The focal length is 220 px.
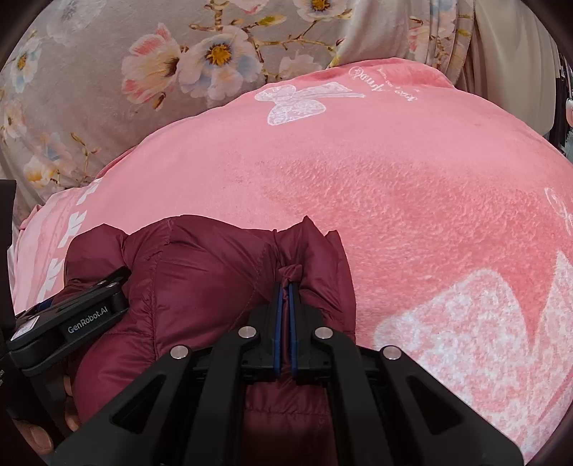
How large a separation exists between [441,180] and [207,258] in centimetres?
20.9

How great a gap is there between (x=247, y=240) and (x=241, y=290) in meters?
0.03

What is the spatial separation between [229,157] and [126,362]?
0.28 meters

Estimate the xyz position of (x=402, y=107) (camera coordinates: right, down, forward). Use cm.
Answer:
(20.3, -21.8, 30.4)

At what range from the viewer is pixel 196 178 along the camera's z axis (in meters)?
0.29

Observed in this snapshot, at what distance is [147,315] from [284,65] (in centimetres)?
63.2

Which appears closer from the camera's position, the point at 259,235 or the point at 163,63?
the point at 259,235

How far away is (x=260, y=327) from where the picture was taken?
0.08 metres

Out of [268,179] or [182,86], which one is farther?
[182,86]

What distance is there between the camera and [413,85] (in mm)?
410

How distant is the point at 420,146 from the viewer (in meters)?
0.21

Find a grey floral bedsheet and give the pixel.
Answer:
(90, 72)

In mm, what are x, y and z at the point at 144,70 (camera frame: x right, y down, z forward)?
(-342, -389, 338)

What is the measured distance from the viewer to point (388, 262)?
0.430 ft

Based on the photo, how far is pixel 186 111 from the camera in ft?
1.64

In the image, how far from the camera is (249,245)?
0.14m

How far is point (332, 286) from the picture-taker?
0.383 feet

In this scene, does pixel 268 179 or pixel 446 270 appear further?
pixel 268 179
